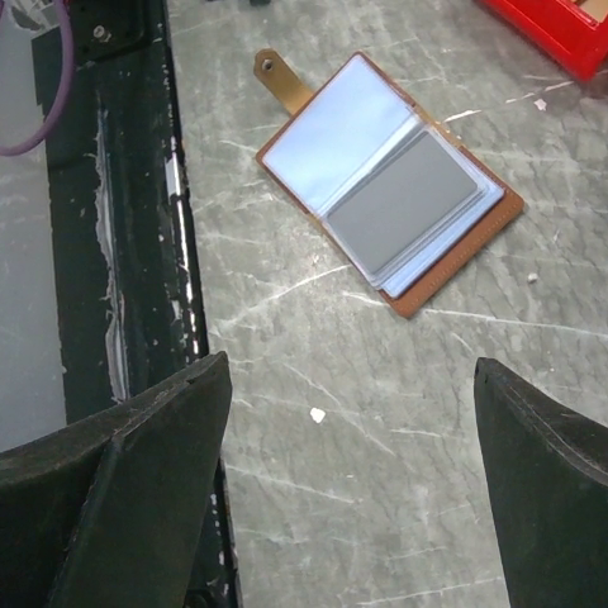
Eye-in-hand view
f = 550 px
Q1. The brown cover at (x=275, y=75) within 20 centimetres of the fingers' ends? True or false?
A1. False.

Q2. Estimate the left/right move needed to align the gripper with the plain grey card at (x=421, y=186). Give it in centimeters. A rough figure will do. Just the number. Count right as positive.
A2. +4

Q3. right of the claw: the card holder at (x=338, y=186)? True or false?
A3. False.

